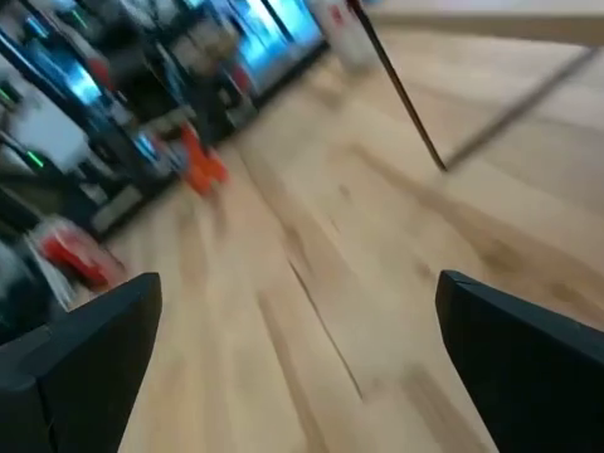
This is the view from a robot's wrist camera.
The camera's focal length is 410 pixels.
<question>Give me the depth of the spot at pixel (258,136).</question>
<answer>Close to 66.7 centimetres.</answer>
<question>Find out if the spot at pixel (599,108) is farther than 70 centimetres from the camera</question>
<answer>No</answer>
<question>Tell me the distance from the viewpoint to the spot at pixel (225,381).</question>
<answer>Roughly 36.2 centimetres from the viewpoint.</answer>
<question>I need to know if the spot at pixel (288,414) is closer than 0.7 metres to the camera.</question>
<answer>Yes</answer>
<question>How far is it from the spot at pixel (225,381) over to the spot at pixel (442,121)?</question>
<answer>approx 31.4 centimetres</answer>
